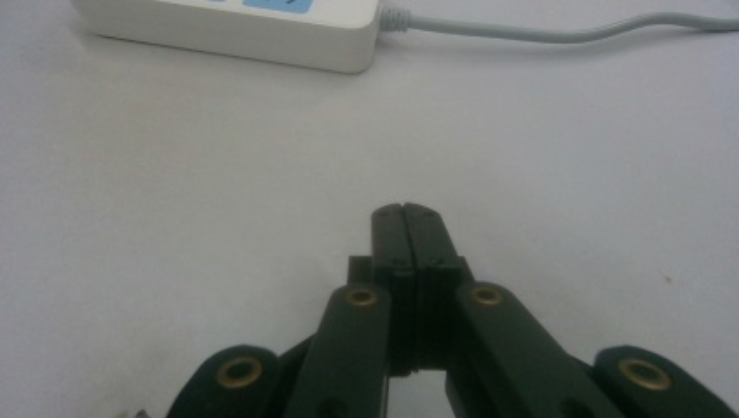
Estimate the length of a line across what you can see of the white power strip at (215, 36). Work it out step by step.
Physical size ≈ 15.5 cm
Endpoints: (103, 36), (375, 36)
Size in pixels = 375 − 103 = 272 px
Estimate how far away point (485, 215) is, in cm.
16.8
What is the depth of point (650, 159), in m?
0.191
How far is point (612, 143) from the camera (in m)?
0.195
